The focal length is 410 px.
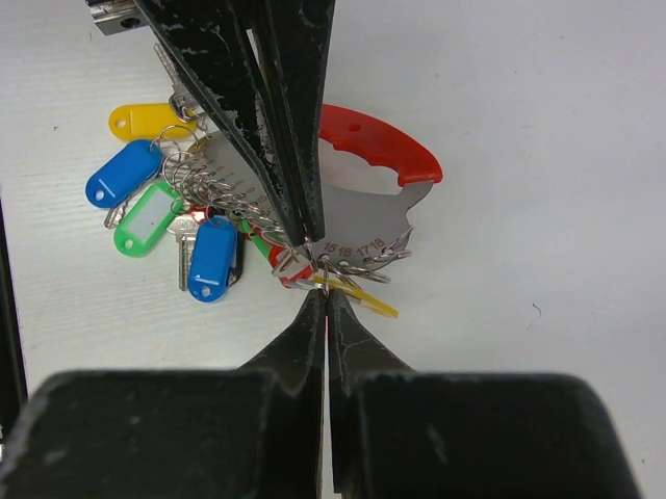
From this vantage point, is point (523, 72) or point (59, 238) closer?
point (59, 238)

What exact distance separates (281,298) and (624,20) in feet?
1.043

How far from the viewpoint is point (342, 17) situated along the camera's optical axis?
0.859 ft

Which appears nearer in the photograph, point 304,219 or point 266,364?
point 266,364

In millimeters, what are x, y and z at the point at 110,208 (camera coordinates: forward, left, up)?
(231, 127, 24)

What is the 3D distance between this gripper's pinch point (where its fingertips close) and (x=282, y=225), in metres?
0.032

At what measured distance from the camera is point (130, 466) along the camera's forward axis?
0.030 m

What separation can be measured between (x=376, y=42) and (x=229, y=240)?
16.1 cm

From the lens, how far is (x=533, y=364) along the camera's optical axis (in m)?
0.261

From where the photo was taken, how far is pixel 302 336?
0.097 m

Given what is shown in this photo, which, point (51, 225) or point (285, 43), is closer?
point (285, 43)

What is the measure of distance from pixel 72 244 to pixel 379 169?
185 mm

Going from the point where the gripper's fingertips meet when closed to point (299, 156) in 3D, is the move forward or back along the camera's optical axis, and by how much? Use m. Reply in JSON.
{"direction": "back", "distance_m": 0.031}

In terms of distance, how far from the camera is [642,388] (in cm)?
27.1

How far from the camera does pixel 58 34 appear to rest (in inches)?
9.26

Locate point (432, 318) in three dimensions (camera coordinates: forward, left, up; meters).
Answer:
(0.254, -0.062, -0.042)

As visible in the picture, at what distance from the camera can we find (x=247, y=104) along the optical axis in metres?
0.103

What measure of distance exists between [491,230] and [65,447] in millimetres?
267

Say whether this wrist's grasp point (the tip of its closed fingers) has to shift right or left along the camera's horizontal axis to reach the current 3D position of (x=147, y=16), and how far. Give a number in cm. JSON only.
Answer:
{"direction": "left", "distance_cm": 3.6}

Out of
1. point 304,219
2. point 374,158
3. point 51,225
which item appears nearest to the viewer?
point 304,219

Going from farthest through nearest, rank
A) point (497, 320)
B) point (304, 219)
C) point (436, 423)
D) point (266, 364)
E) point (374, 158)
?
point (497, 320) > point (374, 158) > point (304, 219) > point (266, 364) > point (436, 423)

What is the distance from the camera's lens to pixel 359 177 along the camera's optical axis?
0.833 feet

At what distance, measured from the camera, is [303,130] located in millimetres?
114

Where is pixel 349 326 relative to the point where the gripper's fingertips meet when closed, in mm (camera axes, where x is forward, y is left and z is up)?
(-45, -6, -3)

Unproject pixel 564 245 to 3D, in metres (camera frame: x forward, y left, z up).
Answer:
(0.272, -0.156, 0.003)

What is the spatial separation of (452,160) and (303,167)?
170 millimetres

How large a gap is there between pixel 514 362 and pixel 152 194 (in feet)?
0.807
